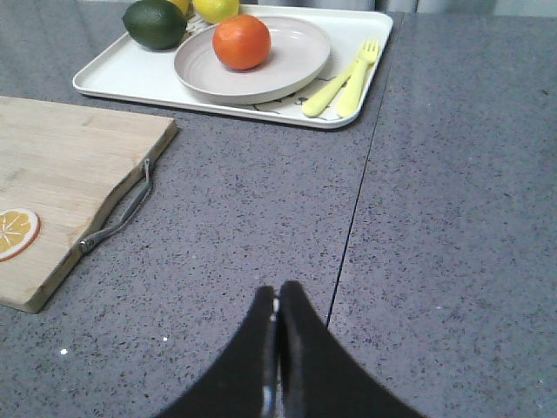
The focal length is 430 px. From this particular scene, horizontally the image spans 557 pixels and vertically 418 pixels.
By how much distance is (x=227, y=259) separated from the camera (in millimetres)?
355

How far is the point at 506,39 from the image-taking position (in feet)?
1.84

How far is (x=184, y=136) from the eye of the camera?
0.48 metres

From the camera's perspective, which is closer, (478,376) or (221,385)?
(221,385)

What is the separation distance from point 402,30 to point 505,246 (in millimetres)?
382

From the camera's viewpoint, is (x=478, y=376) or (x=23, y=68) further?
(x=23, y=68)

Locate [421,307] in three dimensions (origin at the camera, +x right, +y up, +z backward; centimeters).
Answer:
(10.4, -7.8, -30.9)

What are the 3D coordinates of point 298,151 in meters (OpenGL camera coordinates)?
(0.023, 0.048, -0.442)

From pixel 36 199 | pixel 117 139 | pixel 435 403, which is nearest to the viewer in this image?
pixel 435 403

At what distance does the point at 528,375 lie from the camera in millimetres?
270

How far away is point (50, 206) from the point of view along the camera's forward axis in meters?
0.40

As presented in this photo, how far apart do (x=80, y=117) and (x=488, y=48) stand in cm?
50.6

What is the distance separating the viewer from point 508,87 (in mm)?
485

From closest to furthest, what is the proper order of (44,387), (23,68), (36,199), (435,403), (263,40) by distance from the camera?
(435,403) → (44,387) → (36,199) → (263,40) → (23,68)

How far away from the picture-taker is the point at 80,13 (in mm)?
751

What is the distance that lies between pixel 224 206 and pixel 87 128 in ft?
0.66

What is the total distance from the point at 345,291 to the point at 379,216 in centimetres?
8.2

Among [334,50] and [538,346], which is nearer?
[538,346]

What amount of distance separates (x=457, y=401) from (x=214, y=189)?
0.862 feet

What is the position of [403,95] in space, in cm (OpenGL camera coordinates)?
(14.6, 11.9, -49.4)

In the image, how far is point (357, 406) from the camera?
62 mm

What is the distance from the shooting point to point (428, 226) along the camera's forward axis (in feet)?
1.18

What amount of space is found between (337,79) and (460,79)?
0.471 ft
